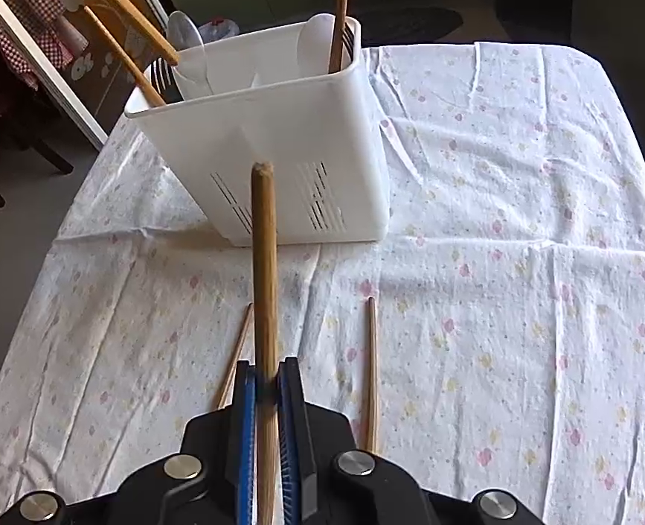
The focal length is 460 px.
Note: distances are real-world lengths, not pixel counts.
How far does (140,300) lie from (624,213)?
417 mm

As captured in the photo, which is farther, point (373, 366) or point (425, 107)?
point (425, 107)

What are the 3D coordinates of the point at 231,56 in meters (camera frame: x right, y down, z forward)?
(-0.056, -0.135, 0.275)

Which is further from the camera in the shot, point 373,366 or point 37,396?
point 37,396

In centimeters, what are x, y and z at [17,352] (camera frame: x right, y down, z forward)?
(-30.5, 9.2, 38.2)

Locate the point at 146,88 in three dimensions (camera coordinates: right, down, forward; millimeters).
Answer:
(-112, -115, 269)

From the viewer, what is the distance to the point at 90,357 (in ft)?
1.173

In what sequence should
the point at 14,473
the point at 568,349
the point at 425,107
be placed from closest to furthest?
the point at 568,349 → the point at 14,473 → the point at 425,107

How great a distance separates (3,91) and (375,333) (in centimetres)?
184.3

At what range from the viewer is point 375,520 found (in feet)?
0.207

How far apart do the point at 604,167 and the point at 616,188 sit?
0.023 meters

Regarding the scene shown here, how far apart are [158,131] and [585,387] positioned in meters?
0.316

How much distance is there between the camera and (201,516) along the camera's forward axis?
0.066 meters

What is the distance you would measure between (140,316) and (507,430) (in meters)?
0.300

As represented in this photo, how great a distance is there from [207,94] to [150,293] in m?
0.182

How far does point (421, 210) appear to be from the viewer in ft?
1.166

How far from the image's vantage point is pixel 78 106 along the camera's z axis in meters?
1.097

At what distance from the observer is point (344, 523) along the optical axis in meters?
0.067

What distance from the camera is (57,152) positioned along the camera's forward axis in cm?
190.6

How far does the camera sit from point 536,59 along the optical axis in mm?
420

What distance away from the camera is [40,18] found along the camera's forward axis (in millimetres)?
1085

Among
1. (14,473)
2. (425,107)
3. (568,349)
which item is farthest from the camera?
(425,107)

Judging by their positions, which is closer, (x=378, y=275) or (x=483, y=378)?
(x=483, y=378)
